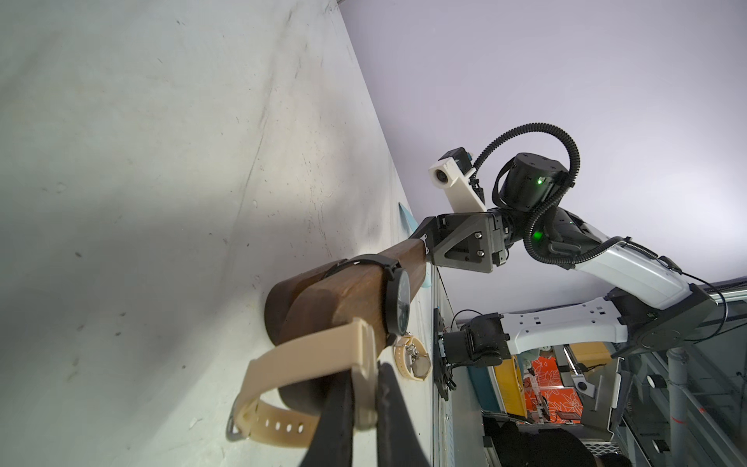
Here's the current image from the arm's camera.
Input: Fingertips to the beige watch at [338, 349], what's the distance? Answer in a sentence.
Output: From the end effector fingertips to the beige watch at [338, 349] it is 2.3 cm.
